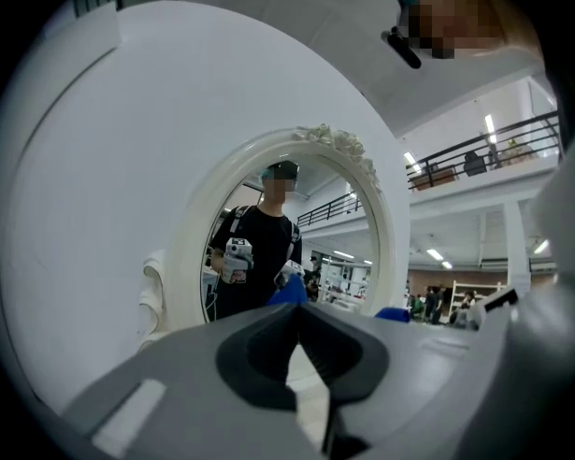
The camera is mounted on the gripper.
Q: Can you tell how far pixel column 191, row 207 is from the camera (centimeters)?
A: 19.6 centimeters
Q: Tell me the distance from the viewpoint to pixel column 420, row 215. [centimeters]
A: 187.5 centimeters
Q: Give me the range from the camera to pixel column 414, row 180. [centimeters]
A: 226.6 centimeters
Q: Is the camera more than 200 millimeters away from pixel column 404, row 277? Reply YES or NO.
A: YES
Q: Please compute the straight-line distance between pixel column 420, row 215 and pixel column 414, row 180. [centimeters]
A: 96.3 centimeters
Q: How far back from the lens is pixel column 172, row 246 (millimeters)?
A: 181 millimeters
